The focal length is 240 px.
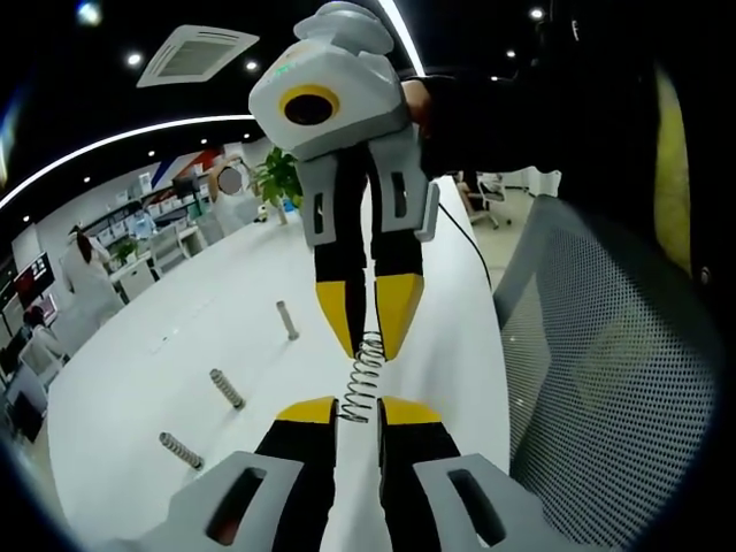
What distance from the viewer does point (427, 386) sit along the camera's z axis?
0.221m

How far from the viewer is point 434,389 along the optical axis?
0.217 m

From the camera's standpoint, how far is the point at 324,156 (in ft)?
0.451

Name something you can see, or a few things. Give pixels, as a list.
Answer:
- spring (365, 373)

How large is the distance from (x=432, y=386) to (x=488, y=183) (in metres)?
3.062

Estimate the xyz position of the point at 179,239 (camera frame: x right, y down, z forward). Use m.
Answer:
(-2.233, -0.567, 2.318)

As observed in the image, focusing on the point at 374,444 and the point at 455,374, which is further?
the point at 455,374

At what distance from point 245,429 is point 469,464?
23.7 cm

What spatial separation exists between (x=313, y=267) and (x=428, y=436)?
0.493 m

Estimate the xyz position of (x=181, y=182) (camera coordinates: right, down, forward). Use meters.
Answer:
(-2.903, -1.659, 2.816)

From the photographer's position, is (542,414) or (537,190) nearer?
(542,414)

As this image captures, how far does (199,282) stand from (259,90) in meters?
0.723

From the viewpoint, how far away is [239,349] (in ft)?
1.062

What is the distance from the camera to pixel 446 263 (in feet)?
1.427

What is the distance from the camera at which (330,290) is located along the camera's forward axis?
137mm

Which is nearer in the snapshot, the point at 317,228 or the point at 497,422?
the point at 317,228

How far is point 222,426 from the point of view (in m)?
0.205

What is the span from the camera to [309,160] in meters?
0.142
